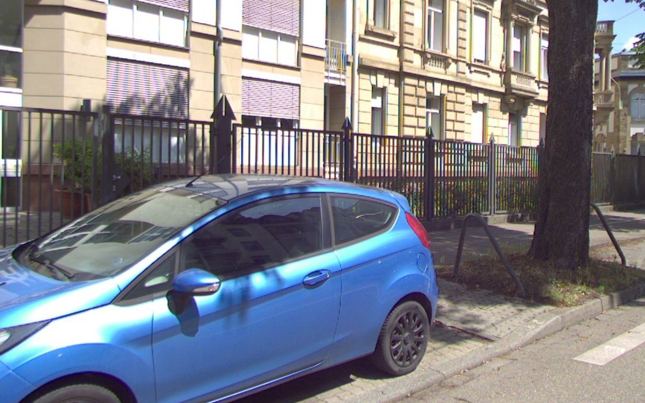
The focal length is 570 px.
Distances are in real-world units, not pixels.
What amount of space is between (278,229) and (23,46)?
11.1m

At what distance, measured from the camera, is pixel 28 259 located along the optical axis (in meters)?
3.56

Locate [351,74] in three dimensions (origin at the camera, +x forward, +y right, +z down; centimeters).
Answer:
(1873, 96, -408)

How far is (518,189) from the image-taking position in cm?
1492

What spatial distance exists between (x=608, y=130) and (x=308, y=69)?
3220cm

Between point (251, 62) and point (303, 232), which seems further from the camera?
point (251, 62)

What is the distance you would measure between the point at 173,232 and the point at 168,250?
4.74 feet

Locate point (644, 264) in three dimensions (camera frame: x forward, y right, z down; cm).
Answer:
(816, 467, 88)

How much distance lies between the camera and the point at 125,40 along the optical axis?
13.7 metres

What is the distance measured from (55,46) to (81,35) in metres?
0.61

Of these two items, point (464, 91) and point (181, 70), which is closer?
point (181, 70)

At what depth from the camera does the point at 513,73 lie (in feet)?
81.4

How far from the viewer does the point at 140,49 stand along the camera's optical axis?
13972 mm

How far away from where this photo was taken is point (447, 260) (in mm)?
8615

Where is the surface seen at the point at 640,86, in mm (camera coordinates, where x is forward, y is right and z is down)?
(39321, 22591, -7817)

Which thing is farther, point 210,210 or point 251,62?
point 251,62

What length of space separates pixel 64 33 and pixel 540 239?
1090cm

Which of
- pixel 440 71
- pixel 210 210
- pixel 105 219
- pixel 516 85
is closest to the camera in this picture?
pixel 210 210

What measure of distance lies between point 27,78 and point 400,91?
39.7 feet

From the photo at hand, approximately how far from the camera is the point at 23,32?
500 inches

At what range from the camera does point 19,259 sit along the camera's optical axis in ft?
11.9

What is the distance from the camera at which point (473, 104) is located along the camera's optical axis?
23.9 metres

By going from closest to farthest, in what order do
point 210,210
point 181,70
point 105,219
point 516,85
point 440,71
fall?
point 210,210
point 105,219
point 181,70
point 440,71
point 516,85
